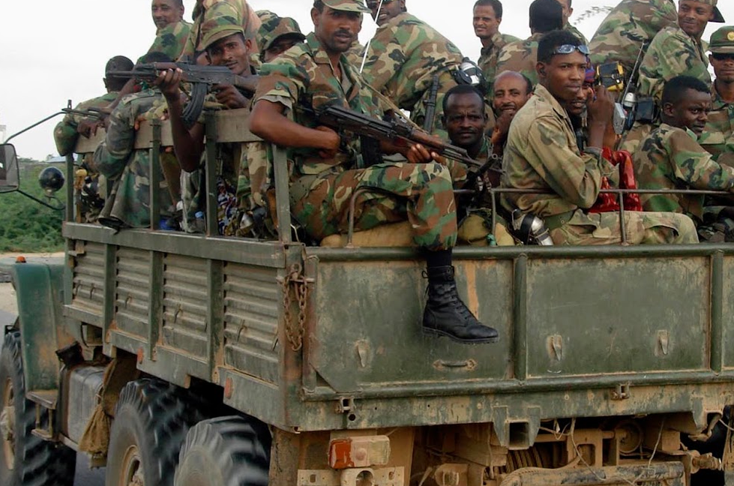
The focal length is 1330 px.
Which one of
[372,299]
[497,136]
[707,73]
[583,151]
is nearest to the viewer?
[372,299]

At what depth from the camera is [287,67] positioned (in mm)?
5043

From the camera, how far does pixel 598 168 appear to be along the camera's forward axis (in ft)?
16.2

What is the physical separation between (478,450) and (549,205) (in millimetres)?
989

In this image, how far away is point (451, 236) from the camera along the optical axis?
4.28m

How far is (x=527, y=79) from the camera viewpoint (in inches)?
284

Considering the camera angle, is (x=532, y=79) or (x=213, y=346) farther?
(x=532, y=79)

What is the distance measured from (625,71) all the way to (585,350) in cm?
363

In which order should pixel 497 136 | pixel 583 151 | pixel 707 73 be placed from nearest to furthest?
pixel 583 151 → pixel 497 136 → pixel 707 73

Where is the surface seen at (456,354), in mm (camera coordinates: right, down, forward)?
(295, 365, 4338)

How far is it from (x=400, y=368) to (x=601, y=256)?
0.81 meters

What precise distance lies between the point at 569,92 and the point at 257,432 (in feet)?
5.87

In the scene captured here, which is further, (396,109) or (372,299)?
(396,109)

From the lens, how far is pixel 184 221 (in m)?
5.86

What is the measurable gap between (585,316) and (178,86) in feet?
7.45

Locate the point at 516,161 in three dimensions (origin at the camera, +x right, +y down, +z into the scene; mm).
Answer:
(569, -310, 5057)

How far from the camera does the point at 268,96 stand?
15.7ft

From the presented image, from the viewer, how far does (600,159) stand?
535 centimetres

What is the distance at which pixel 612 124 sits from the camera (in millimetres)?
5809

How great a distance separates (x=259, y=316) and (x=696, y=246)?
154cm

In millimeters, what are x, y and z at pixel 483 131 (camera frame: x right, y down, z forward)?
(547, -524, 6254)

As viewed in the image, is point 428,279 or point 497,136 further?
point 497,136

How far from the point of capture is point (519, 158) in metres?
5.05
